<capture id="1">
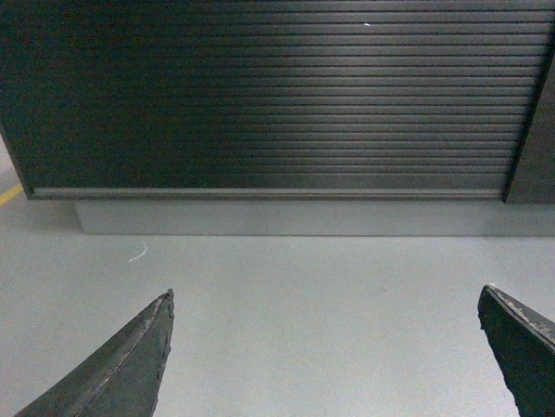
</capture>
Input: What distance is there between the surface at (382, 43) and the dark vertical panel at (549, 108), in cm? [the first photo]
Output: Somewhere around 41.9 centimeters.
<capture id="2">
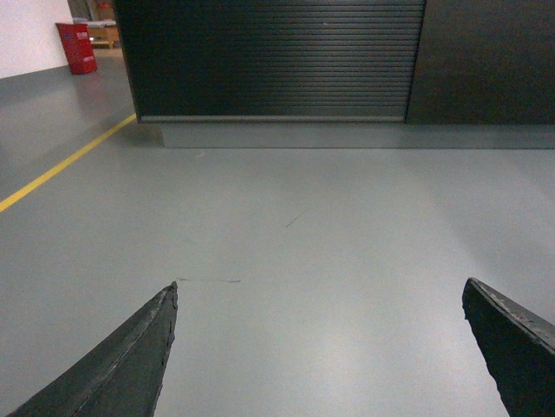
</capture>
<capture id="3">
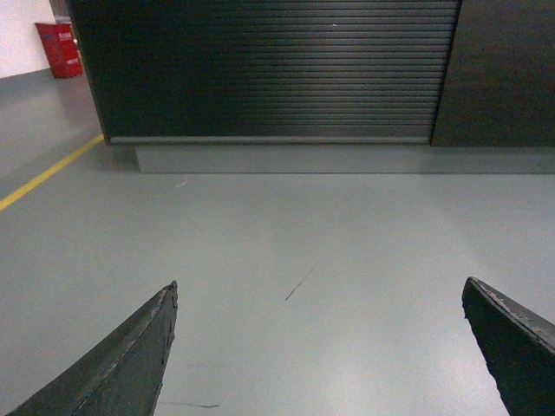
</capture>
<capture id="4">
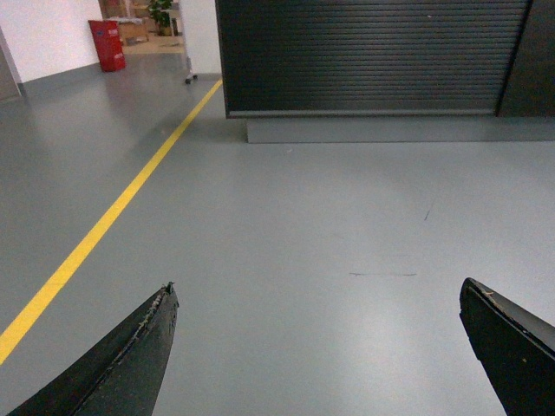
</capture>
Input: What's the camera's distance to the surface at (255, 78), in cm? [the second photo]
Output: 161.8 centimeters from the camera.
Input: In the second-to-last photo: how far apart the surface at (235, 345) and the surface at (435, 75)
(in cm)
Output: Best guess: 113.2 centimeters.
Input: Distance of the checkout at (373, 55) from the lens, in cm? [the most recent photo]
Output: Estimated at 156.6 centimeters.
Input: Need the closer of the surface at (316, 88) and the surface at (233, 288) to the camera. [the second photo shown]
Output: It looks like the surface at (233, 288) is nearer.
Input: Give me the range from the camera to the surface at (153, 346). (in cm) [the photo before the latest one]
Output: The camera is 8.4 centimeters from the surface at (153, 346).
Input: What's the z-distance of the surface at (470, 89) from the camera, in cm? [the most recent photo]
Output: 162.7 centimeters, roughly.
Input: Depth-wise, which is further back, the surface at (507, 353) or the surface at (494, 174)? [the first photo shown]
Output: The surface at (494, 174) is more distant.
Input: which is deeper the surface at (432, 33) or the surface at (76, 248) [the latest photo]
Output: the surface at (432, 33)
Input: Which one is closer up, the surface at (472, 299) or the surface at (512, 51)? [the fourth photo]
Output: The surface at (472, 299).
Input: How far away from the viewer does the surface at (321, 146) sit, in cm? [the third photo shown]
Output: About 151.4 centimeters from the camera.
